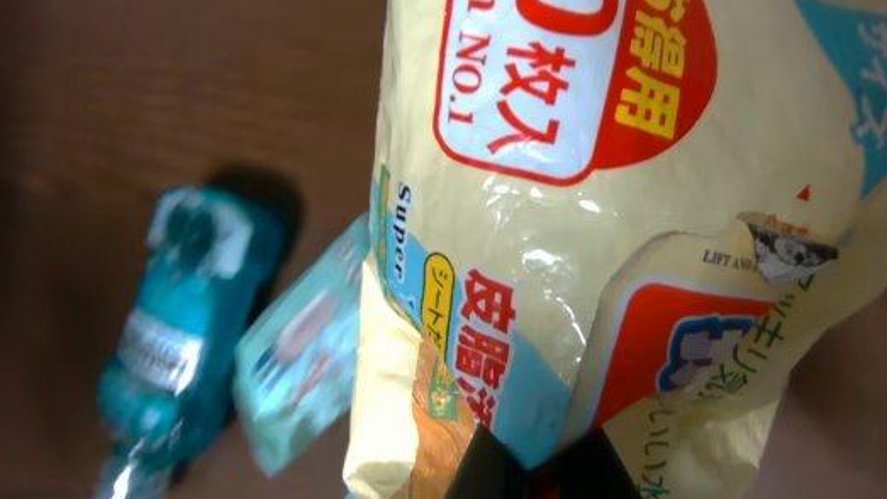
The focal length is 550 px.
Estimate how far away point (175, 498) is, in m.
0.306
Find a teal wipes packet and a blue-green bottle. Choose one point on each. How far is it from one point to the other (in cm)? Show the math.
Teal wipes packet: pixel (299, 345), depth ≈ 25.9 cm
Blue-green bottle: pixel (216, 236), depth ≈ 27.3 cm
Offset across the image ≈ 7.0 cm
Depth offset = 27.3 − 25.9 = 1.4 cm
Total distance = √(offset across the image² + depth offset²) = √(7.0² + 1.4²) = 7.1 cm
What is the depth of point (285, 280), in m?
0.299
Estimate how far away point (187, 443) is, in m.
0.280
